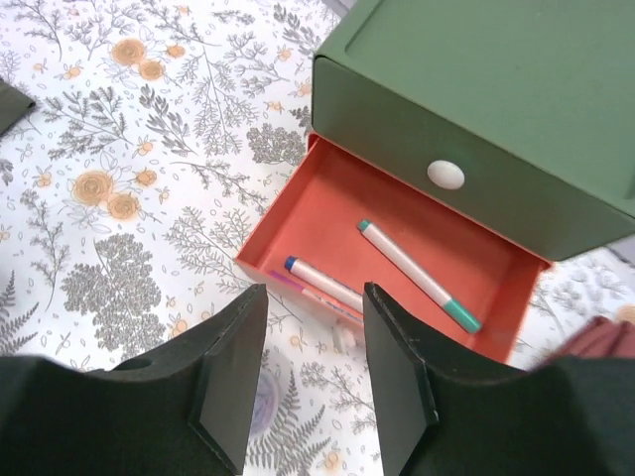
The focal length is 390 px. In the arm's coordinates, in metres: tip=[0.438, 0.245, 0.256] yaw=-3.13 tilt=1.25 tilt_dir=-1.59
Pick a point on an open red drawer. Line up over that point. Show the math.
Open red drawer: pixel (337, 193)
Where the gripper would land: (298, 352)
Offset right in the image ≈ 0.029 m
Offset up in the image ≈ 0.124 m
Image right, in the arm's axes = (cos(yaw), sin(yaw)) = (cos(-3.13), sin(-3.13)) = (-1.000, -0.012)
Image up, in the arm's axes = (-sin(yaw), cos(yaw)) = (0.012, -1.000)
Move = offset right × image right + offset up × image up = 0.029 × (-1.000, -0.012) + 0.124 × (0.012, -1.000) = (-0.028, -0.124) m
Goal = tip + move = (0.438, 0.245) + (-0.028, -0.124) = (0.410, 0.121) m
Length of the move = √((-0.028)² + (-0.124)²) = 0.127 m
Lined up to begin with (within 0.02 m)? 0.127 ≥ 0.02, so no
